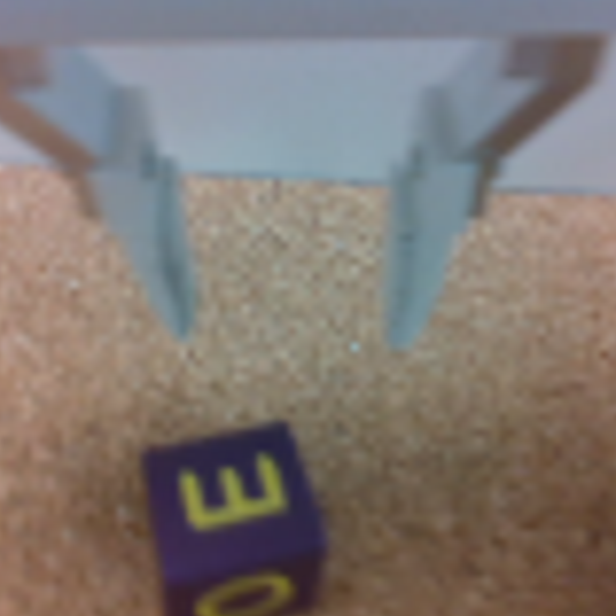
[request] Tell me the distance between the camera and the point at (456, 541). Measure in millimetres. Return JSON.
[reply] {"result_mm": 217}
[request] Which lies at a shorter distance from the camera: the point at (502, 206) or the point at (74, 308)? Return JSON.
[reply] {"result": "point at (74, 308)"}
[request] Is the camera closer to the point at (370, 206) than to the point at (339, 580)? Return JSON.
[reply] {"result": false}
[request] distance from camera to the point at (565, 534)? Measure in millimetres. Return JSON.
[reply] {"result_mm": 222}
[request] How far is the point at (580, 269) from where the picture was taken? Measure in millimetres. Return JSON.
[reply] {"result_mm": 296}
